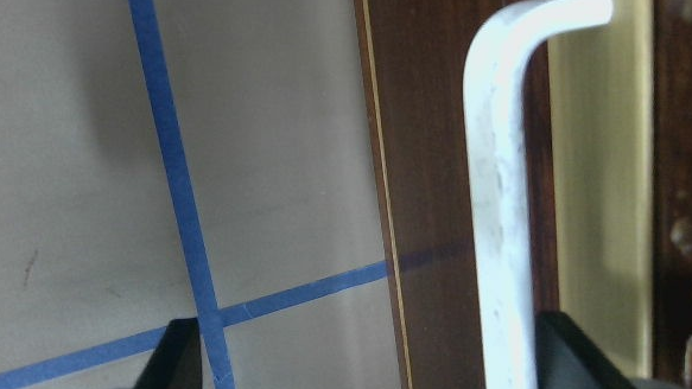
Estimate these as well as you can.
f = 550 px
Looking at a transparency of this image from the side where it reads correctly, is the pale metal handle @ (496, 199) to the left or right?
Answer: Right.
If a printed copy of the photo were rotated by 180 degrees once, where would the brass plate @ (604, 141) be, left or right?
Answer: Left.
